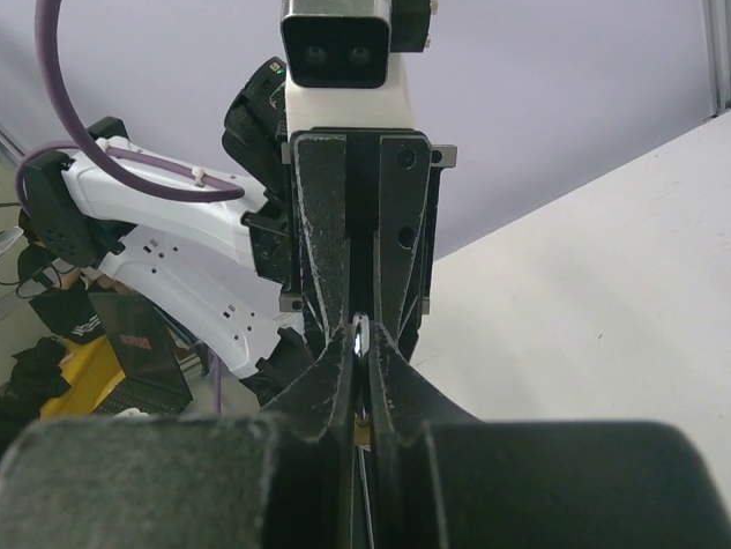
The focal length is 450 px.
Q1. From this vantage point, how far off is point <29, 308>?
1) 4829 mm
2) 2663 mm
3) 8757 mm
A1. 2)

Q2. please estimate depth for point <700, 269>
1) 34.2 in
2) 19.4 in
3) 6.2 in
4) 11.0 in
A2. 2)

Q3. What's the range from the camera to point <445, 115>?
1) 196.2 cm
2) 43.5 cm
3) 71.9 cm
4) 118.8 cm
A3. 3)

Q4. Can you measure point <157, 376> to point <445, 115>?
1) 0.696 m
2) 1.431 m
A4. 1)

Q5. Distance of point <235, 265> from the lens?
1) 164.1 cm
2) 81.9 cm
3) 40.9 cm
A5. 2)

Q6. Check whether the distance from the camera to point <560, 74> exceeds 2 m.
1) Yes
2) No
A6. 2)

